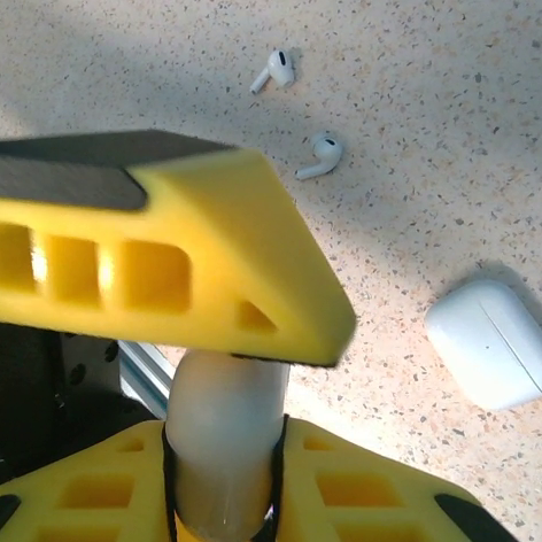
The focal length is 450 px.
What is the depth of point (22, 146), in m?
0.066
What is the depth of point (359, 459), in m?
0.072
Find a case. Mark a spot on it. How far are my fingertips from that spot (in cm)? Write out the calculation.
Where the fingertips would meet: pixel (224, 447), depth ≈ 9.3 cm
Case: pixel (489, 346), depth ≈ 20.9 cm
Ahead = object depth - fingertip depth = 20.9 - 9.3 = 11.6 cm
Right of the fingertips ≈ 12.6 cm
Down from the fingertips ≈ -0.4 cm
Straight-line distance = √(ahead² + right² + down²) = √(11.6² + 12.6² + (-0.4)²) = 17.1 cm
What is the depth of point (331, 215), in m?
0.273
